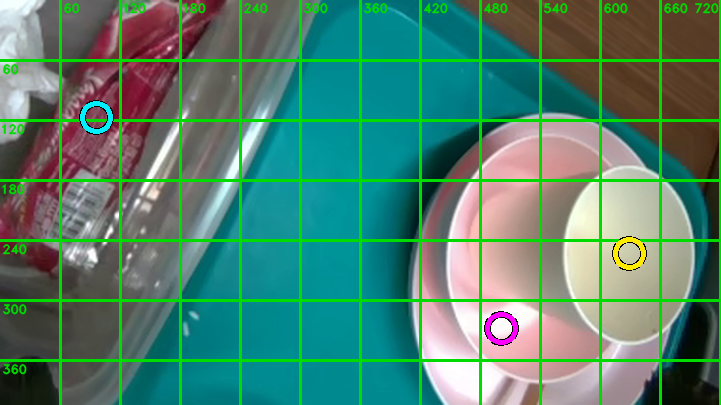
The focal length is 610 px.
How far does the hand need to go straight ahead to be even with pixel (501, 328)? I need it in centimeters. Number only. 19.1
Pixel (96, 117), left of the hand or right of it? left
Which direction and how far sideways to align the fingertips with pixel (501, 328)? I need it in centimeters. right by 8.1
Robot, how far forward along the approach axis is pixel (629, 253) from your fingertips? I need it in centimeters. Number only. 14.9
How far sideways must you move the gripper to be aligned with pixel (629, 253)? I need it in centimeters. right by 11.9
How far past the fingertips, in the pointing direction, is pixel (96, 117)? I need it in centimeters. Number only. 15.6
